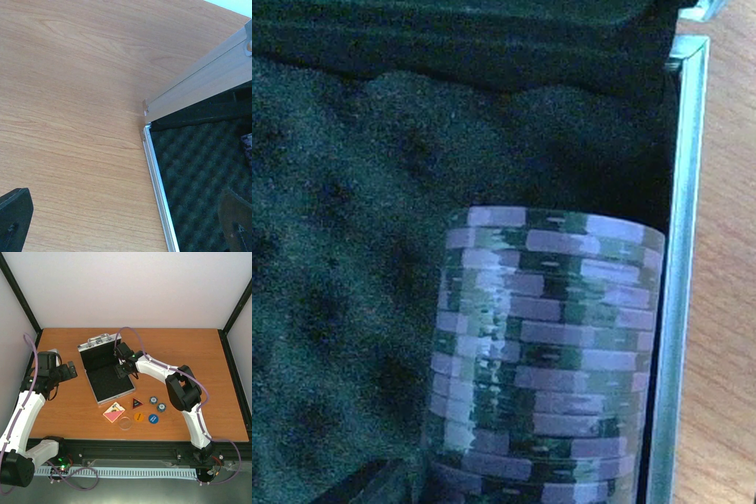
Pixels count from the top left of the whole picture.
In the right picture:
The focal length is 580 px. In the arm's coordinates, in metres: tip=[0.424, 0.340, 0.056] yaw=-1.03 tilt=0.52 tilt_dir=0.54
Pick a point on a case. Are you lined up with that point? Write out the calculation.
Case: at (689, 198)
Going straight down, the gripper lands at: (582, 489)
Offset right in the image ~ 0.019 m
Offset up in the image ~ 0.051 m
Image right, in the arm's axes = (cos(yaw), sin(yaw)) = (cos(-1.03), sin(-1.03)) = (0.515, -0.857)
Image up, in the arm's axes = (-sin(yaw), cos(yaw)) = (0.857, 0.515)
Move = offset right * image right + offset up * image up = 0.019 * (0.515, -0.857) + 0.051 * (0.857, 0.515) = (0.053, 0.010) m
Goal = tip + move = (0.424, 0.340) + (0.053, 0.010) = (0.477, 0.350) m
Distance to move = sqrt(0.053**2 + 0.010**2) = 0.054 m
Lined up (within 0.02 m)? 0.054 >= 0.02, so no
